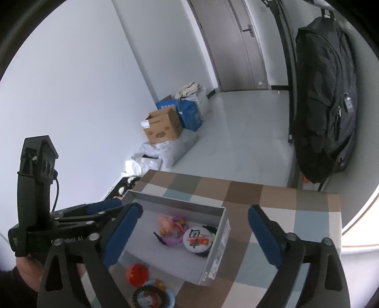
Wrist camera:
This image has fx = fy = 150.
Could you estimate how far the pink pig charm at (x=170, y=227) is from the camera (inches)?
Roughly 8.3 in from the viewpoint.
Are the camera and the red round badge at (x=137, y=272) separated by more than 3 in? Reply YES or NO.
YES
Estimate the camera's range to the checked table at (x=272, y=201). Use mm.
Depth: 207 mm.
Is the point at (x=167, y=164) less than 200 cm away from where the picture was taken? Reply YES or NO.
YES
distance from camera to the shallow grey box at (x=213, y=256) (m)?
Looks like 0.134 m.
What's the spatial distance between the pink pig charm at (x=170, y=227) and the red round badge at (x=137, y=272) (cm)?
Roughly 9.8 cm.
